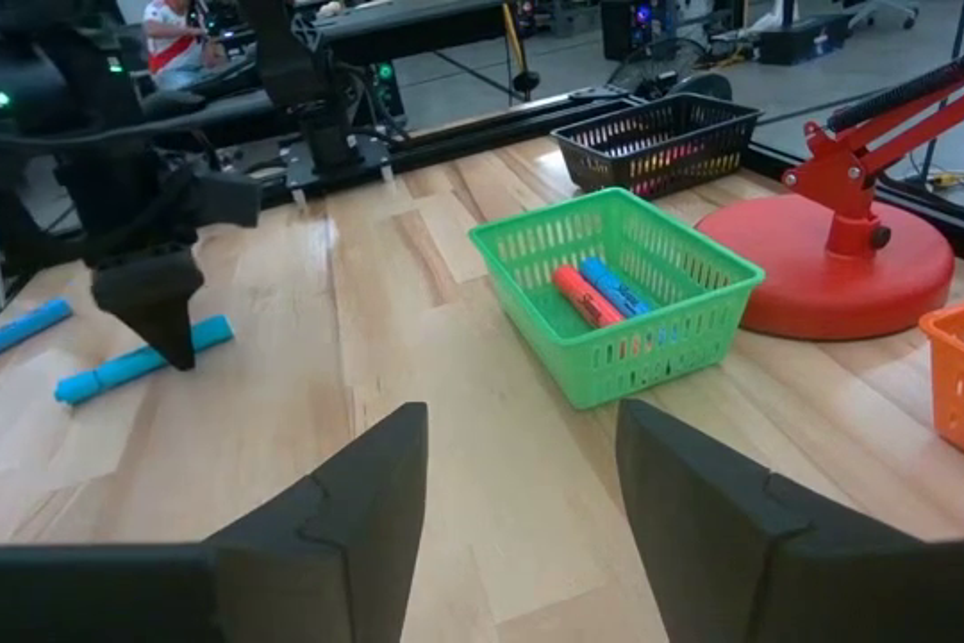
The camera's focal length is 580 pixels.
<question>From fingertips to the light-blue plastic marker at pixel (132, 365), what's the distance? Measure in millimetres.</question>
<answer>400 millimetres</answer>
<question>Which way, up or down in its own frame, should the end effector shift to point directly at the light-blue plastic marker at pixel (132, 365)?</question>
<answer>down</answer>
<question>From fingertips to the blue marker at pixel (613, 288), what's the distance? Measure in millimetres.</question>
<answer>273 millimetres</answer>
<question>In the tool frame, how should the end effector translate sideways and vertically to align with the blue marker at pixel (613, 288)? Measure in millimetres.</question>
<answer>right 79 millimetres, down 51 millimetres</answer>
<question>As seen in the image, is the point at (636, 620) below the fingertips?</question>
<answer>yes</answer>
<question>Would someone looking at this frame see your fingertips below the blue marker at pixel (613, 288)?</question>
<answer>yes</answer>
